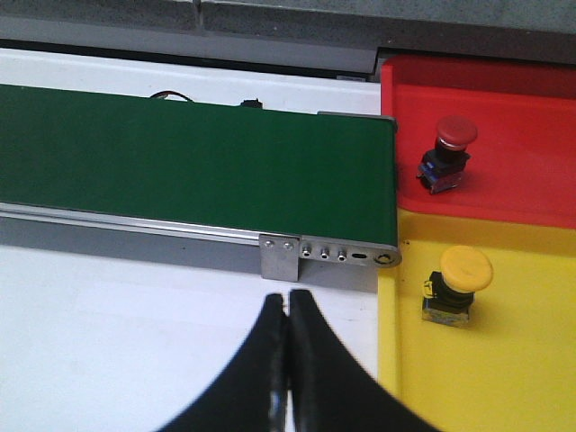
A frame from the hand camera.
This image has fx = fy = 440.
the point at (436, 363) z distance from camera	14.0 inches
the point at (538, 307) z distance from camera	15.2 inches
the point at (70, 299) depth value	15.4 inches
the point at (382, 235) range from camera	13.9 inches
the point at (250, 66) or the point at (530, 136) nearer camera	the point at (530, 136)
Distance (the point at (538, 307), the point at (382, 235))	6.3 inches
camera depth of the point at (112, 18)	22.0 inches
